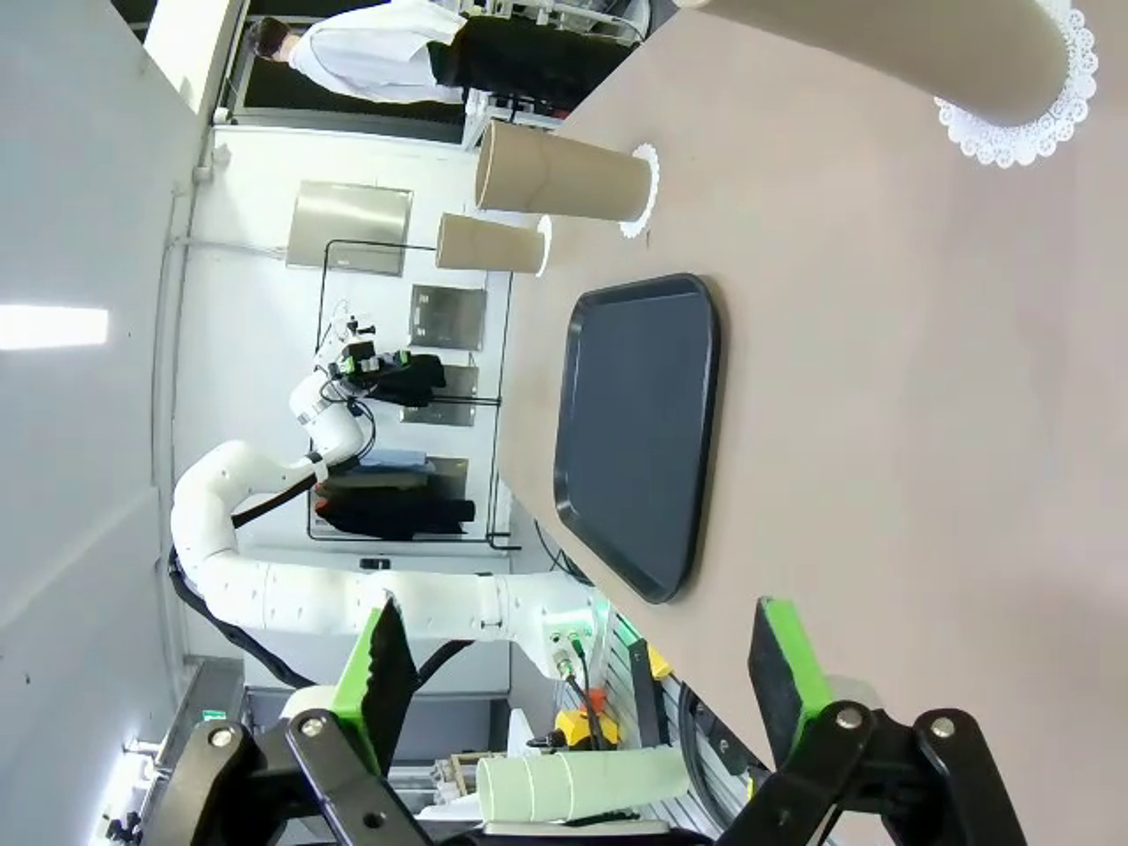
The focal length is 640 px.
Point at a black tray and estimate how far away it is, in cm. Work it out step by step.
Pixel: (644, 339)
Edges: (619, 573), (651, 281)
Size in the image = √((651 - 619)² + (573 - 281)²) = 294 px
Actual size ≈ 26.3 cm
Distance = focal length · actual size / size in the image = 640 · 26.3 / 294 = 57.3 cm
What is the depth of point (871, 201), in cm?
29.7
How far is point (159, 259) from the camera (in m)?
3.248
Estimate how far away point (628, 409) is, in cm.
59.0
